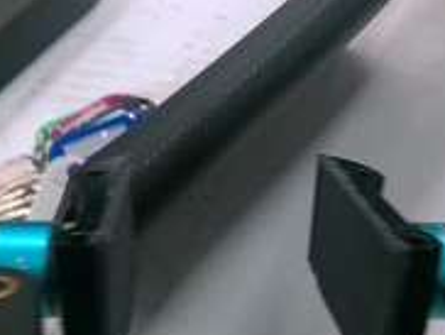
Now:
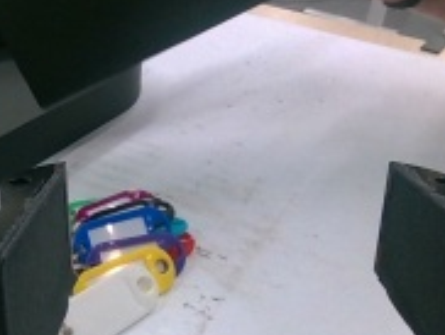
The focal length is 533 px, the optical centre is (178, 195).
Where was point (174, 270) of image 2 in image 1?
hidden
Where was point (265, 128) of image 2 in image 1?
out of view
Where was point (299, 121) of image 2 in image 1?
out of view
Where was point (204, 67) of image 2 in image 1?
out of view
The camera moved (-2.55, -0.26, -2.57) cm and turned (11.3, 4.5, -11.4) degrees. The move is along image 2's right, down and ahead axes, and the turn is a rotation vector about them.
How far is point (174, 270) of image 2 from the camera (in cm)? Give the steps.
Match in image 1: hidden, so can't triangulate
Depth ≈ 23.9 cm
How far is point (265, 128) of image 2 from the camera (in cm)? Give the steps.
Match in image 1: out of view, so can't triangulate
Depth ≈ 36.8 cm
